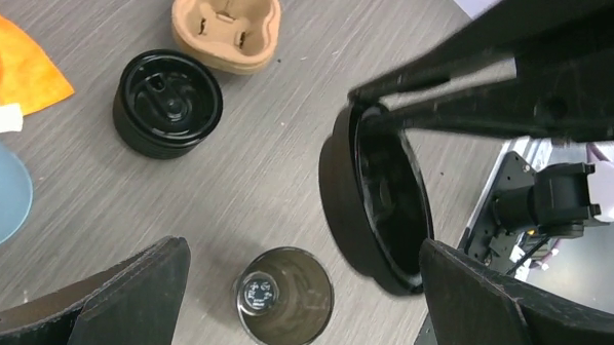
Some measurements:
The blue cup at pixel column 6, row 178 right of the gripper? No.
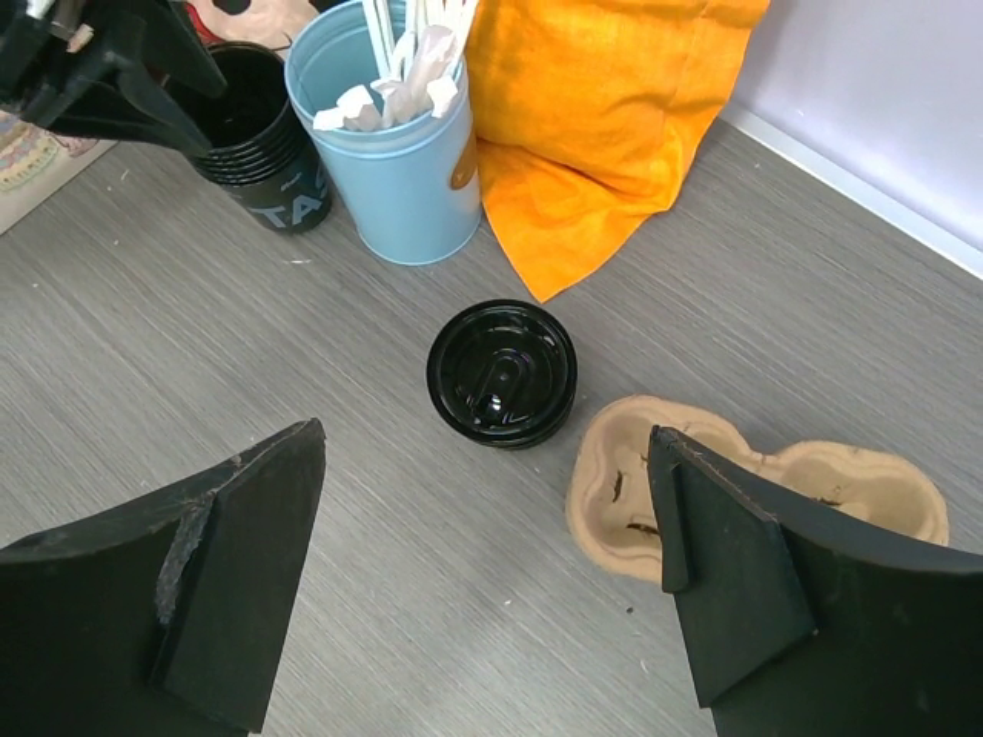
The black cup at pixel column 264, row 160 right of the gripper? No.
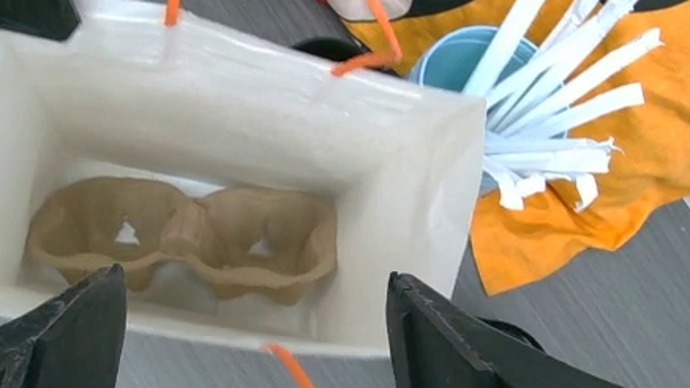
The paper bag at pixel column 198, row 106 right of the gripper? No.
